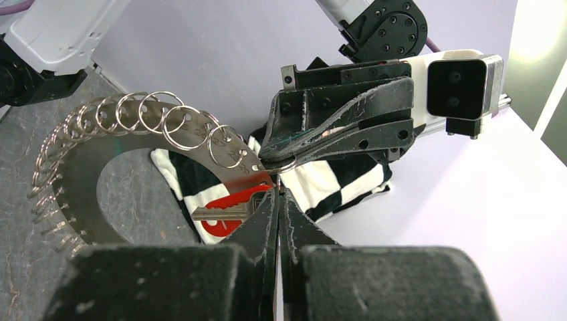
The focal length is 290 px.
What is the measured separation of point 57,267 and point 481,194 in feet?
3.116

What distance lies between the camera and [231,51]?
2.288 feet

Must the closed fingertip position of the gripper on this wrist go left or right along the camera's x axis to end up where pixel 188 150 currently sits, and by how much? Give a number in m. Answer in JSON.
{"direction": "left", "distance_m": 0.048}

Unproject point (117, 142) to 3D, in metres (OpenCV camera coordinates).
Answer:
(-0.088, -0.010, 0.153)

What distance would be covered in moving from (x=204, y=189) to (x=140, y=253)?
2.300 feet

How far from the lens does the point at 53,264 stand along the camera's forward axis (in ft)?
1.318

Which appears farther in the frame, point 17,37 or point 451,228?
point 451,228

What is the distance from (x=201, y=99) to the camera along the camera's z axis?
0.783 metres

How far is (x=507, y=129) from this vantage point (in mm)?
855

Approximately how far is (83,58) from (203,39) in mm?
359

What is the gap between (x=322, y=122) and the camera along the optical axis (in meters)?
0.195

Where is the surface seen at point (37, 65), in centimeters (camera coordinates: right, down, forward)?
(-26.7, -10.4, 31.3)

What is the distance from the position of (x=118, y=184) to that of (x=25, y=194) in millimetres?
160

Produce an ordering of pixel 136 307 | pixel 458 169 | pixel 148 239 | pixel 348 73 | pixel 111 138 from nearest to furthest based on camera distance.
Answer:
1. pixel 136 307
2. pixel 111 138
3. pixel 348 73
4. pixel 148 239
5. pixel 458 169

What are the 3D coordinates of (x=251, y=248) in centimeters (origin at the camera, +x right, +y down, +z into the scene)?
(-0.8, 2.3, 7.5)

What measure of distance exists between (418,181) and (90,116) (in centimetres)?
89.6

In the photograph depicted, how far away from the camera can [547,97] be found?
1942 millimetres

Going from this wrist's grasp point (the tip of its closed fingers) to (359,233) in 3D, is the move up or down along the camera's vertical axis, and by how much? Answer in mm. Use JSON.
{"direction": "down", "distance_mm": 200}

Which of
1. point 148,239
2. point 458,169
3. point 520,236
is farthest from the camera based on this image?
point 458,169

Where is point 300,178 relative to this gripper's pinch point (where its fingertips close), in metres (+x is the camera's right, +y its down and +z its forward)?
(0.049, 0.026, 0.594)

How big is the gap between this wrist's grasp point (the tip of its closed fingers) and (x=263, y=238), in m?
0.066

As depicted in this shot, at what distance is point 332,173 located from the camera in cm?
76.8

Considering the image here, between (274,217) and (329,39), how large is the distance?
0.694 m

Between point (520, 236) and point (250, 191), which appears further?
point (520, 236)

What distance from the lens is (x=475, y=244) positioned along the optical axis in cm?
73.7

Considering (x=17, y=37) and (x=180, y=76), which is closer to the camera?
(x=17, y=37)

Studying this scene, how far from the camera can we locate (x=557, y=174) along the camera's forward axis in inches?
29.49
